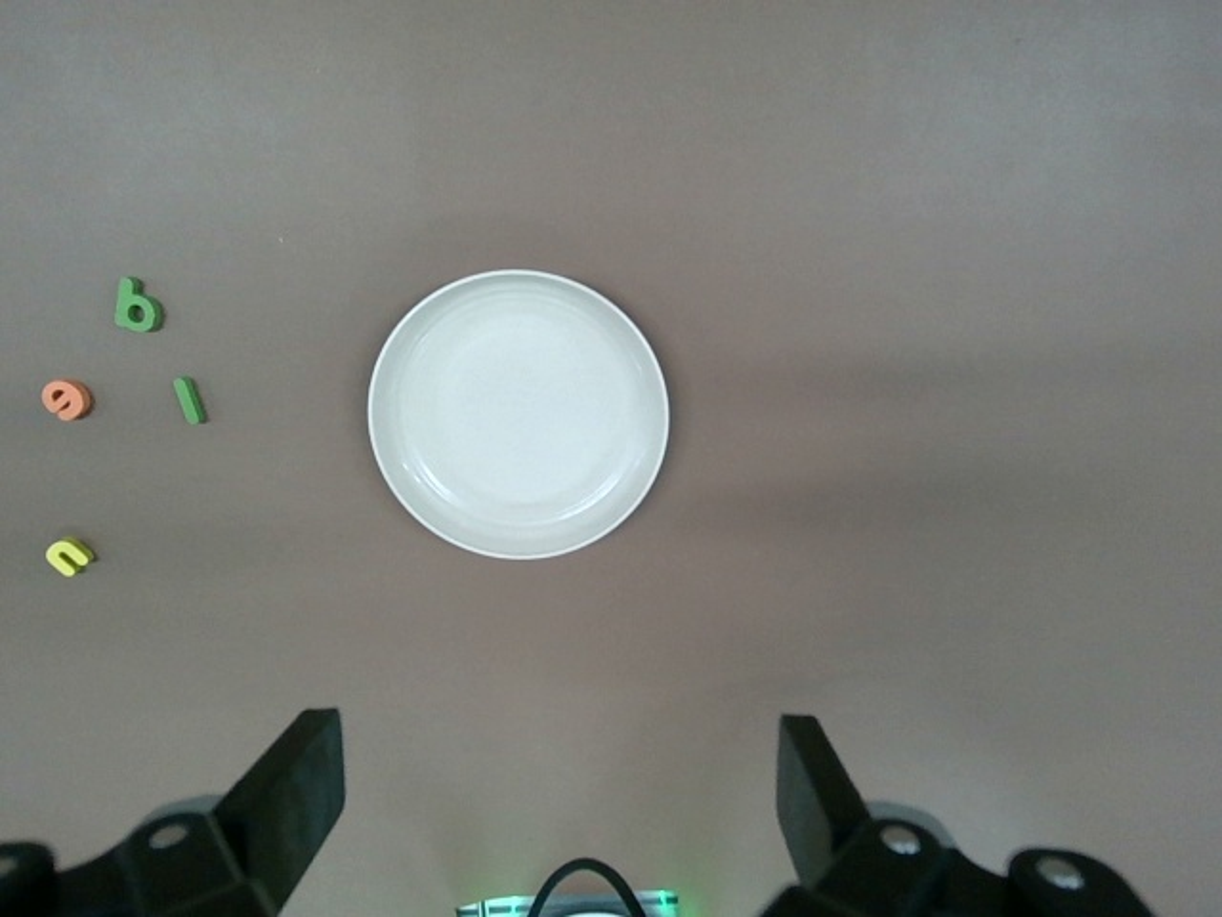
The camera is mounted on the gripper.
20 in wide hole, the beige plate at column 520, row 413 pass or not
Yes.
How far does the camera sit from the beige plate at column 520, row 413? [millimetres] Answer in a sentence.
From the lens, the beige plate at column 520, row 413 is about 510 mm away.
